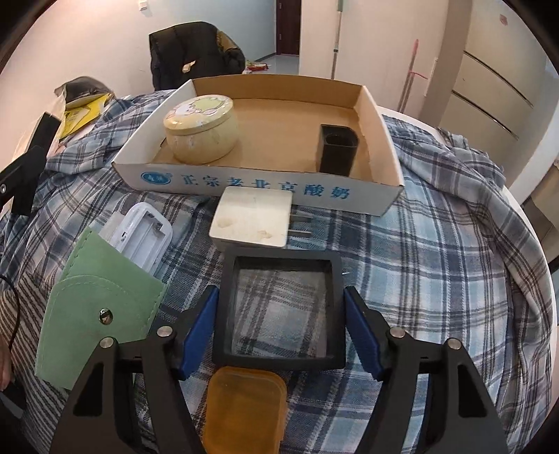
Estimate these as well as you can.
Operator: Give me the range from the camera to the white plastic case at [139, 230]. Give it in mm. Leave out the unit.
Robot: 123
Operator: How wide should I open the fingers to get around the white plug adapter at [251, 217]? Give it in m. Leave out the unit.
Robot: 0.049
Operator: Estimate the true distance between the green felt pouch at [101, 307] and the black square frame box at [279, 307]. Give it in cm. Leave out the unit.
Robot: 10.7
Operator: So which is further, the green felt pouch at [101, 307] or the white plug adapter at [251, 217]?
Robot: white plug adapter
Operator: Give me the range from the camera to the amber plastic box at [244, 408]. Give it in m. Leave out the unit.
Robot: 0.089
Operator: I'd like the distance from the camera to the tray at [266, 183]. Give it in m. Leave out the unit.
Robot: 0.144
